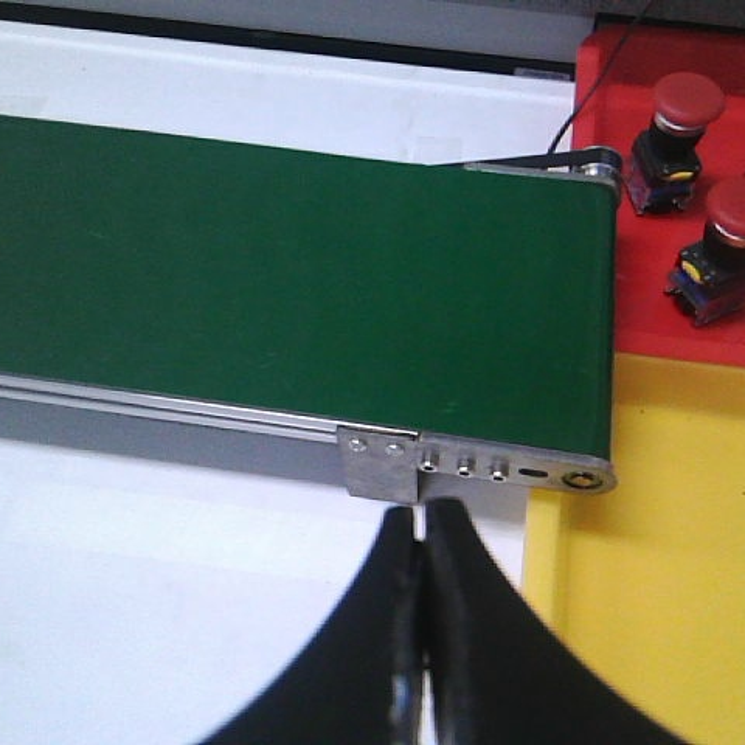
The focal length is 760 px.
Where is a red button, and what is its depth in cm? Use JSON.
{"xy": [689, 100], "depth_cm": 40.5}
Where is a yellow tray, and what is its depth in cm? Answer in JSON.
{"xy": [738, 589], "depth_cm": 34.2}
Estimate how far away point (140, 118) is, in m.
0.51
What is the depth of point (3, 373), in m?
0.32
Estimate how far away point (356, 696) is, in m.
0.07
